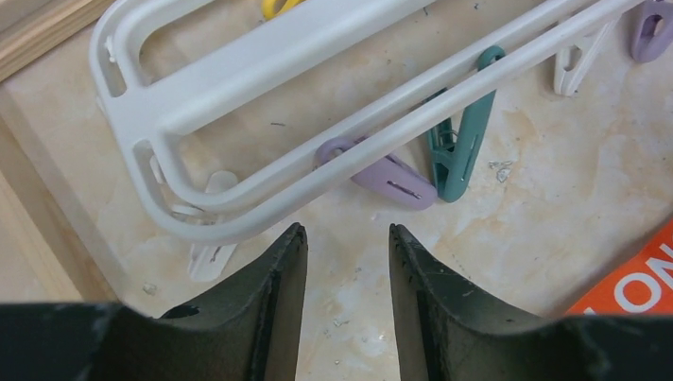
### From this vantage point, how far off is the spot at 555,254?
roughly 20.6 centimetres

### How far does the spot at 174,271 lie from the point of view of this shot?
roughly 20.8 centimetres

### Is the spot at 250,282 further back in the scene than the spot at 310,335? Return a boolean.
false

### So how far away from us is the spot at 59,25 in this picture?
roughly 20.3 centimetres

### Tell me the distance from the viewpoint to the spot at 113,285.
roughly 20.8 centimetres

